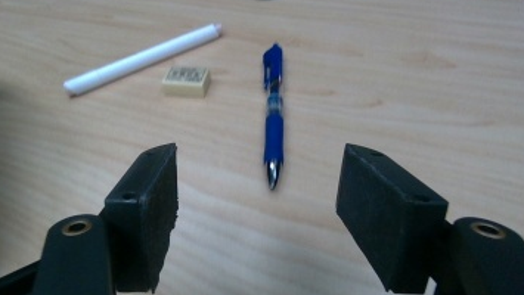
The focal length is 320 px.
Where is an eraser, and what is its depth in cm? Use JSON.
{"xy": [186, 78], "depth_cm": 23.6}
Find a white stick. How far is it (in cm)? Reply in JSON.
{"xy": [90, 80], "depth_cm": 25.1}
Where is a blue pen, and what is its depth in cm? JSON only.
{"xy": [272, 59], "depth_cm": 25.0}
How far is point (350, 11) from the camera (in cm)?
31.6
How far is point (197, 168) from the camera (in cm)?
19.3
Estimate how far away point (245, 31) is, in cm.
30.3
